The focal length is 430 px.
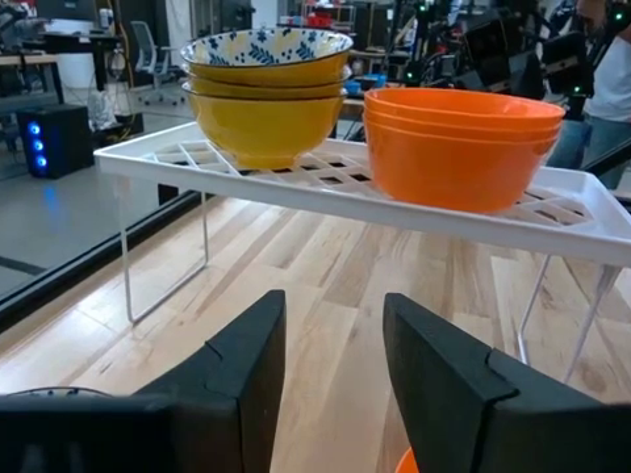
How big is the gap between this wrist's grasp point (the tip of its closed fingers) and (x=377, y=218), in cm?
15.1

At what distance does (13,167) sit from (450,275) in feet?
12.91

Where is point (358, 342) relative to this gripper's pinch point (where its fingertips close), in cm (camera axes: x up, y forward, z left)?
(-7.2, 26.2, -3.0)

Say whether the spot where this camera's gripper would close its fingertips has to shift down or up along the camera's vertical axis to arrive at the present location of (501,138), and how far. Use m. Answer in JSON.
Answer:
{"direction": "up", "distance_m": 0.071}

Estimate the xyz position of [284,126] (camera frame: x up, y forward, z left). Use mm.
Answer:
(73, 286, 21)

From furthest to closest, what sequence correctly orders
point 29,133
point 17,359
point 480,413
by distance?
point 29,133 → point 17,359 → point 480,413

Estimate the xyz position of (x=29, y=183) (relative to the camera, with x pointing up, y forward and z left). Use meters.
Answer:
(0.395, 3.083, 2.124)

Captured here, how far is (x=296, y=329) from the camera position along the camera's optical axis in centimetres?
38.3

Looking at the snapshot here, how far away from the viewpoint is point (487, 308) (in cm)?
43.1

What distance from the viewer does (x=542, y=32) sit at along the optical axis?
1.676 feet

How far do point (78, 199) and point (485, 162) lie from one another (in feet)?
10.27

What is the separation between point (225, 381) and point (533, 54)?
1.803 ft

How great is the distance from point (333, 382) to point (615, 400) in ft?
0.71

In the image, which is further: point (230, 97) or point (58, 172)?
point (58, 172)

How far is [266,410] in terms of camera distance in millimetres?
75

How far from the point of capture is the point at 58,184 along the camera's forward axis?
10.127 feet

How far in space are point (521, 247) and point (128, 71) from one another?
4.44m

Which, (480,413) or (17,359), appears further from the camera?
(17,359)

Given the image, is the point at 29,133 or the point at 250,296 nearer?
the point at 250,296

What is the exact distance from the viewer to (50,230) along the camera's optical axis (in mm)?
2390

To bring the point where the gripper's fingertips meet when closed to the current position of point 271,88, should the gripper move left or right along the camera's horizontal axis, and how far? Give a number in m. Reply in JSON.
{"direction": "left", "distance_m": 0.035}

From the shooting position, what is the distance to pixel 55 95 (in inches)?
135.82

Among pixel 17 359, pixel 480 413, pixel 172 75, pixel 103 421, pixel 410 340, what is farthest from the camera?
pixel 172 75

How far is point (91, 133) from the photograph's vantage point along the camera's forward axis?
11.059 ft

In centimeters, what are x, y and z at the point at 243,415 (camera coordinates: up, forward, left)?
(-2.5, 5.8, 1.0)

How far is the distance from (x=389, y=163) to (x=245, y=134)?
101 mm

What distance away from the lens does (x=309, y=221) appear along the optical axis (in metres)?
0.60
